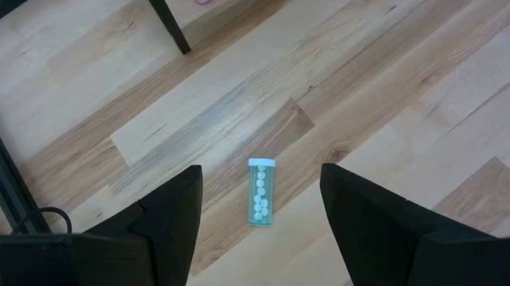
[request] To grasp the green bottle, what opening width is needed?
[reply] 2.5 cm
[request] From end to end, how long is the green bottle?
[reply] 6.6 cm
